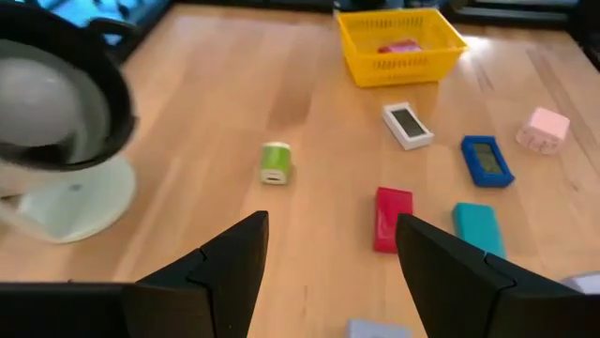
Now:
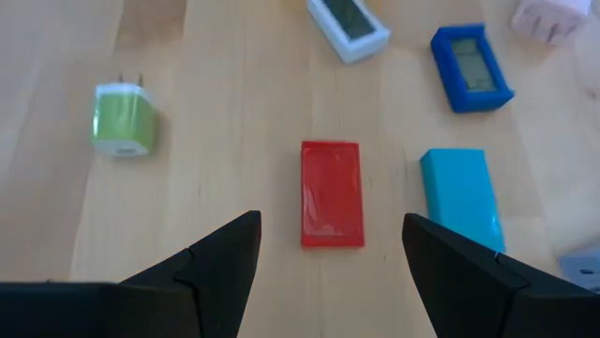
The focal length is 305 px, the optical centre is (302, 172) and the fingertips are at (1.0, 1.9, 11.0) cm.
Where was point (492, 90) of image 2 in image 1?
[500, 174]
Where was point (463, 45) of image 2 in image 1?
[481, 147]
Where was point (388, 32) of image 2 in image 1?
[433, 135]
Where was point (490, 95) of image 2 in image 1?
[499, 176]
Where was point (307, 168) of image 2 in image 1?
[379, 201]
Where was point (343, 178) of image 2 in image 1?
[402, 210]
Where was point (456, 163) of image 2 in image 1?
[475, 212]
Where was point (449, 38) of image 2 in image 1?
[472, 142]
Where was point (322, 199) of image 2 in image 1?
[389, 219]
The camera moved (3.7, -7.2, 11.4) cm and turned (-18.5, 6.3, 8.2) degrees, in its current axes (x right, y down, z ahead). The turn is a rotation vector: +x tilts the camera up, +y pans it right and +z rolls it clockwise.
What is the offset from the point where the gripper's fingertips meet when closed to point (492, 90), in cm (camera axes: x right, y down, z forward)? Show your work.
Match in image 1: (500, 174)
Lens distortion: small
Corrected for the turn = (500, 174) rotated by (18.5, -6.3, -8.2) degrees = (457, 49)
Shift in y = 49 − 90 = -41 px
Pixels from centre = 49 − 172 = -123 px
Depth = (focal length × move down − pixels from centre × move ahead) ÷ shift = (305 × (-7.2) − (-123) × 11.4) ÷ (-41) = (-2196 − (-1402.2)) ÷ (-41) = -793.8 ÷ (-41) = 19.4 cm
Right of the camera ≈ 12.2 cm
Down from the camera ≈ -5.3 cm
From the fingertips = (right, down, depth) − fingertips = (12.2, -5.3, 19.4) − (1.0, 1.9, 11.0) = (11.2, -7.2, 8.4) cm
Between the fingers? no
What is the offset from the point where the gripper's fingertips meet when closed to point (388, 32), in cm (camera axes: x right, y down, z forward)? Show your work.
Match in image 1: (433, 135)
Lens distortion: small, but the point shifts too little to triangulate reliably
Estimated depth ≈ 21.2 cm
Right of the camera = (x − centre x) × depth ÷ focal length = (388 − 302) × 21.2 ÷ 305 = 6.0 cm
Down from the camera = (y − centre y) × depth ÷ focal length = (32 − 172) × 21.2 ÷ 305 = -9.7 cm
From the fingertips = (right, down, depth) − fingertips = (6.0, -9.7, 21.2) − (1.0, 1.9, 11.0) = (5.0, -11.6, 10.2) cm
Between the fingers? no
